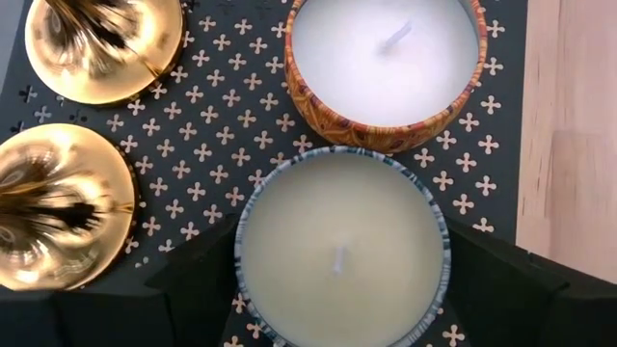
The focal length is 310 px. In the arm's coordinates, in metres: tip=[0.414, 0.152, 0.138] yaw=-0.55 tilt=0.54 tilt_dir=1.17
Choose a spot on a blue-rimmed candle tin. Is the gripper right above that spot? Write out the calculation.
Blue-rimmed candle tin: pixel (339, 253)
Going straight down, the gripper lands at: (339, 230)
Gap right in the image ≈ 0.000 m
Gap up in the image ≈ -0.006 m
Image right, in the arm's axes = (cos(yaw), sin(yaw)) = (cos(-0.55), sin(-0.55)) = (0.853, -0.523)
Image up, in the arm's axes = (-sin(yaw), cos(yaw)) = (0.523, 0.853)
Move = gap right * image right + gap up * image up = 0.000 * (0.853, -0.523) + (-0.006) * (0.523, 0.853) = (-0.003, -0.005) m
Goal = tip + move = (0.414, 0.152) + (-0.003, -0.005) = (0.411, 0.147) m
Distance to move = sqrt((-0.003)^2 + (-0.005)^2) = 0.006 m
Lined up (within 0.02 m)? 0.006 < 0.02, so yes
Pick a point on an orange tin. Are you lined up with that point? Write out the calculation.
Orange tin: pixel (386, 71)
Going straight down, the gripper lands at: (339, 230)
Gap right in the image ≈ 0.015 m
Gap up in the image ≈ 0.047 m
Image right, in the arm's axes = (cos(yaw), sin(yaw)) = (cos(-0.55), sin(-0.55)) = (0.853, -0.523)
Image up, in the arm's axes = (-sin(yaw), cos(yaw)) = (0.523, 0.853)
Move = gap right * image right + gap up * image up = 0.015 * (0.853, -0.523) + 0.047 * (0.523, 0.853) = (0.037, 0.032) m
Goal = tip + move = (0.414, 0.152) + (0.037, 0.032) = (0.451, 0.184) m
Distance to move = sqrt(0.037^2 + 0.032^2) = 0.049 m
Lined up (within 0.02 m)? 0.049 >= 0.02, so no
